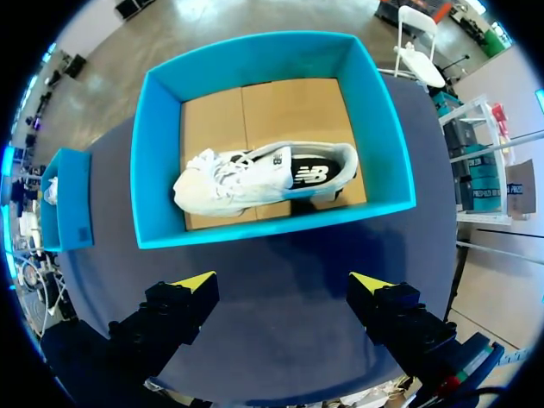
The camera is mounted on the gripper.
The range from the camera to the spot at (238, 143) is 330 mm.
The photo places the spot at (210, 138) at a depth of 332 mm.
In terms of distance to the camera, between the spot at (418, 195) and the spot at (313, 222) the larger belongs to the spot at (418, 195).
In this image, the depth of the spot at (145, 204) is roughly 218 mm.
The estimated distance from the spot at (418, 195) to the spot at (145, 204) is 522 mm.
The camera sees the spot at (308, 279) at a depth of 321 mm.
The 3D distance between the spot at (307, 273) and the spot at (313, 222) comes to 179 mm.
